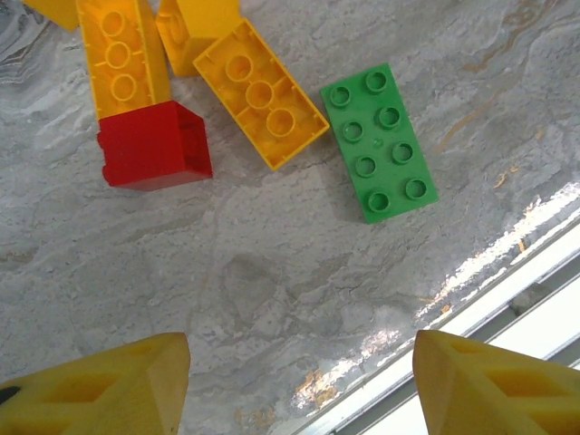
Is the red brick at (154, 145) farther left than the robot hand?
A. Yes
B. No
A
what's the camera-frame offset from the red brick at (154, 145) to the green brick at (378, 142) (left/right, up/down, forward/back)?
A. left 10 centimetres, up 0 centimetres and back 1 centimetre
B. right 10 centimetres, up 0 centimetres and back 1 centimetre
B
